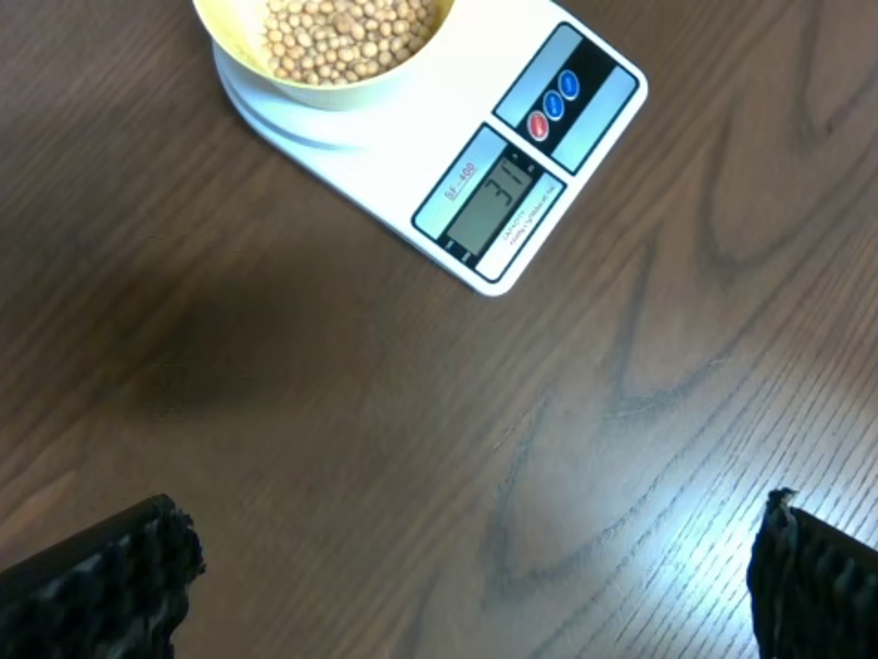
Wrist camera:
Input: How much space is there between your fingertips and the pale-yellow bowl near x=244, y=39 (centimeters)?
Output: about 26.8 centimeters
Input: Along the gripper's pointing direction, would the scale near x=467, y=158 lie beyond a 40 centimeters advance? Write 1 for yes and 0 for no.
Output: 0
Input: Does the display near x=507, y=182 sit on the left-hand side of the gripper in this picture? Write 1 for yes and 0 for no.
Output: 0
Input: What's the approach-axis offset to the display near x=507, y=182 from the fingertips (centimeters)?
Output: about 24.4 centimeters
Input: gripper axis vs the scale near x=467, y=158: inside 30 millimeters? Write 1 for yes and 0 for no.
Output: 1
